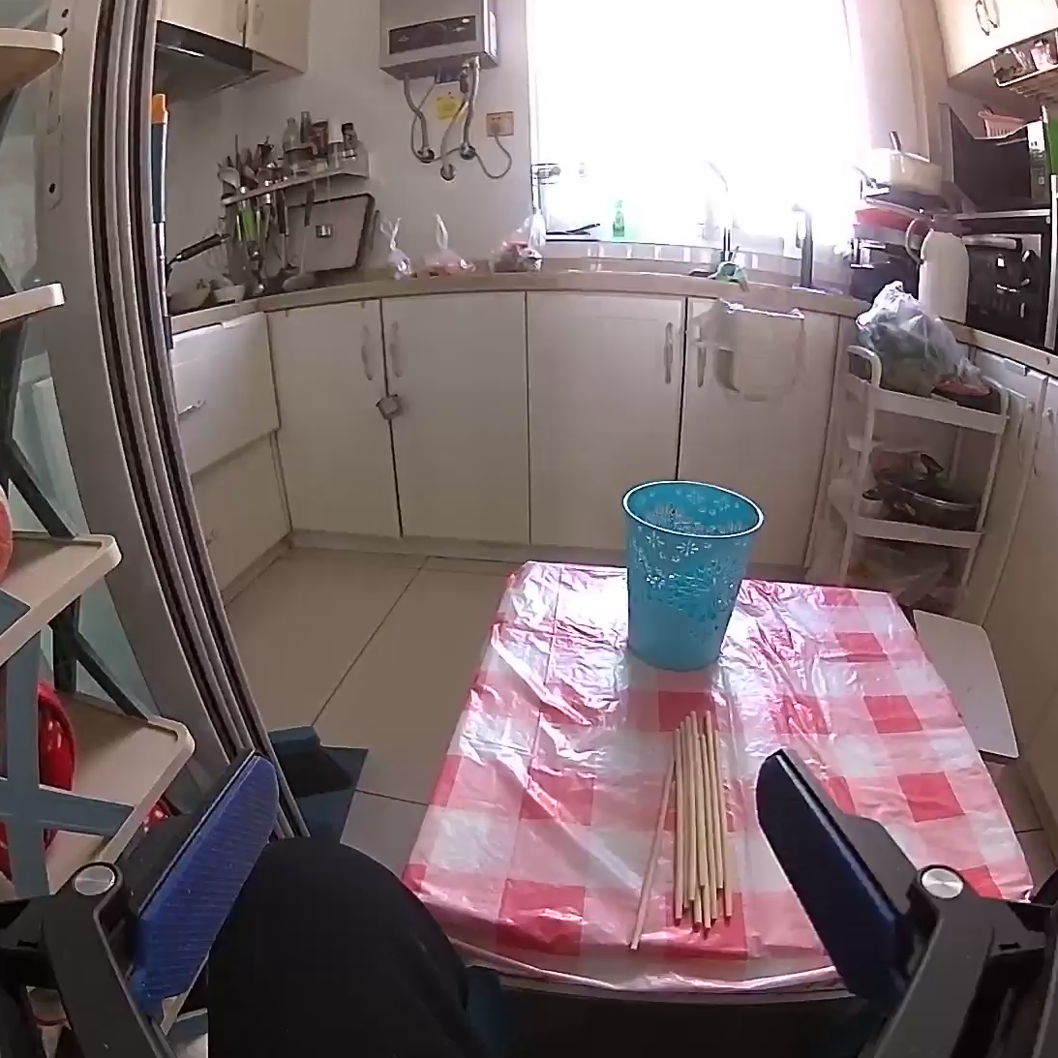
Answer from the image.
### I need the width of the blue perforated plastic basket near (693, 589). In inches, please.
4.5 in.

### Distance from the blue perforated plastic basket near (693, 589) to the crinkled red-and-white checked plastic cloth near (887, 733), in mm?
244 mm.

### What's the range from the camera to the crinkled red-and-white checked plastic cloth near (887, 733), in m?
0.481 m.

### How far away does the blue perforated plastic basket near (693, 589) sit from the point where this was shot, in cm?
52.9 cm.

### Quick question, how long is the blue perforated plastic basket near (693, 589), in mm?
197 mm.

